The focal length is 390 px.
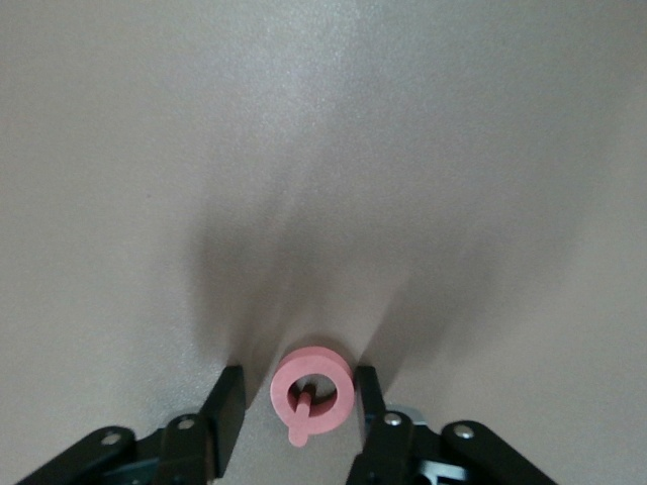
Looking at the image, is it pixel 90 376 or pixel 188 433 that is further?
pixel 90 376

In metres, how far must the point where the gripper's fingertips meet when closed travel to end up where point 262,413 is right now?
0.018

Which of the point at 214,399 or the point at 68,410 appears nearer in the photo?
the point at 214,399

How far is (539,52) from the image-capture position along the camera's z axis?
0.443ft

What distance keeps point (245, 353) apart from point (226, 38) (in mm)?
116

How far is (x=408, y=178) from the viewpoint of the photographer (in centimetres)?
14.2

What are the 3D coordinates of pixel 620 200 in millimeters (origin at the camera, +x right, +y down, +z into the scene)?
(109, -16, 144)

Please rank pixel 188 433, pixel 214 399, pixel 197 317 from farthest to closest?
pixel 197 317
pixel 214 399
pixel 188 433

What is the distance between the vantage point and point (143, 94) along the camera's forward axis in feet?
0.450

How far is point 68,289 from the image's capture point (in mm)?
149

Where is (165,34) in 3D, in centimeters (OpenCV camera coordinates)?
(-5.5, -7.2, 13.4)

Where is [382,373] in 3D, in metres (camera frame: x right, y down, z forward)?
(0.023, 0.051, 0.155)

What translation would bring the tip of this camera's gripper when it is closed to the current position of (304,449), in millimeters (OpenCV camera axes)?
(2, 25, -2)

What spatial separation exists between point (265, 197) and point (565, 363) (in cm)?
13.5

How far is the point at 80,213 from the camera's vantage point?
5.68 inches

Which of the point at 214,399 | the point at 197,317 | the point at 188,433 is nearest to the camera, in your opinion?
the point at 188,433

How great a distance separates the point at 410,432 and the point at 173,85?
5.37 inches

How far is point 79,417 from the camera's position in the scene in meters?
0.159

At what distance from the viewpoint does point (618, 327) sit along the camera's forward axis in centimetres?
15.2

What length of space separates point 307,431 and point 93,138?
5.31 inches

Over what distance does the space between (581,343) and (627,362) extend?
0.068 feet

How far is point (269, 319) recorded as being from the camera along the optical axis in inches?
5.97

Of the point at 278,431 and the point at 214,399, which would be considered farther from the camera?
the point at 278,431

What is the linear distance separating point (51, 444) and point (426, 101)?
7.93 inches

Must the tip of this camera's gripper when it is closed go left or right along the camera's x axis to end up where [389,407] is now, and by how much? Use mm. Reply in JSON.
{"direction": "right", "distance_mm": 37}

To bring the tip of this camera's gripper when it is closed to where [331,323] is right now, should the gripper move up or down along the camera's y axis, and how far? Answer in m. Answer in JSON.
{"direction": "up", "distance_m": 0.029}

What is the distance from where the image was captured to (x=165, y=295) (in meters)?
0.150
